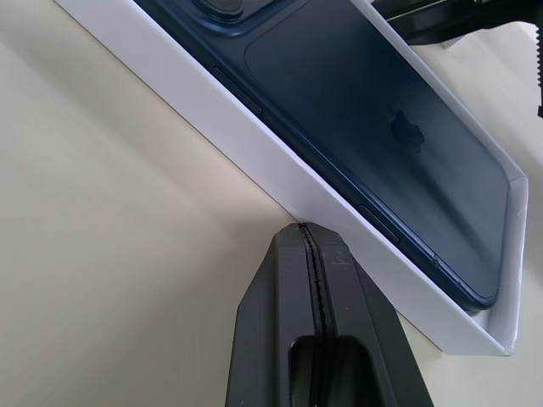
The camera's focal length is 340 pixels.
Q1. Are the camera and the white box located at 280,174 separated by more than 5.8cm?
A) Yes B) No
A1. A

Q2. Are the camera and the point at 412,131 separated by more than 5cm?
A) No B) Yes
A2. B

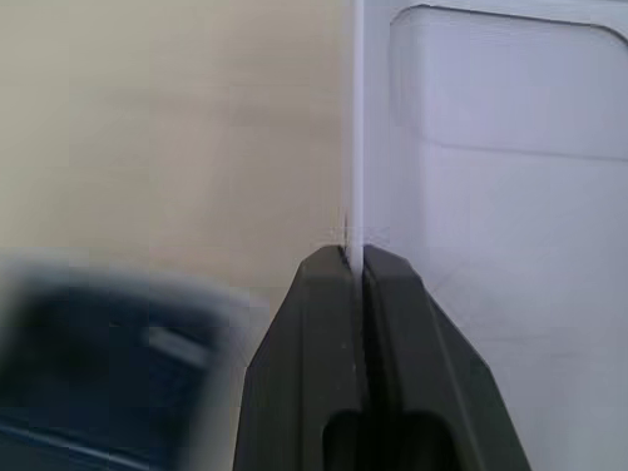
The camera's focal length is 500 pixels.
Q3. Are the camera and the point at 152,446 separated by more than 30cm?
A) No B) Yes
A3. A

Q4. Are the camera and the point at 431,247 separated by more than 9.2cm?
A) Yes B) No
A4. A

